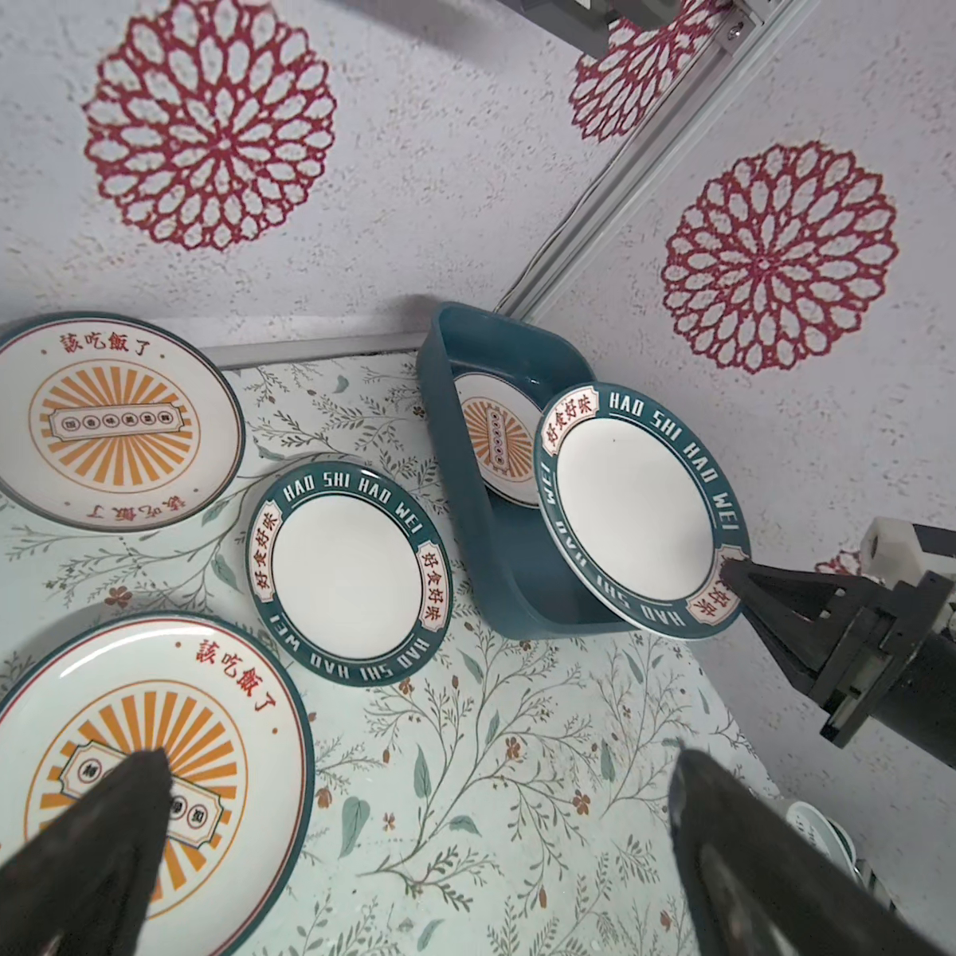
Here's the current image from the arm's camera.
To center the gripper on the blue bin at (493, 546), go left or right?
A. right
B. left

A. right

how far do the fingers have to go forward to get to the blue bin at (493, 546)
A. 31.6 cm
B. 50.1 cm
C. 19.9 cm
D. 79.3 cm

A. 31.6 cm

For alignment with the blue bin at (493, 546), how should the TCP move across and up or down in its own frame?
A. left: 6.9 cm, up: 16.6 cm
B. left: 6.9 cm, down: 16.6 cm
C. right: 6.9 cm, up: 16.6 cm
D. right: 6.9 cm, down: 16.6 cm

D. right: 6.9 cm, down: 16.6 cm

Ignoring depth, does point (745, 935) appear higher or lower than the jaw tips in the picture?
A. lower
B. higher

A. lower

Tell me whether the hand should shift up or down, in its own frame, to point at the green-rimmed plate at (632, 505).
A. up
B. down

B. down

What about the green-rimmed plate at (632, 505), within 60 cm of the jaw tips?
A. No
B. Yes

B. Yes

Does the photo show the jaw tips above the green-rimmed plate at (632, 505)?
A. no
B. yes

A. no

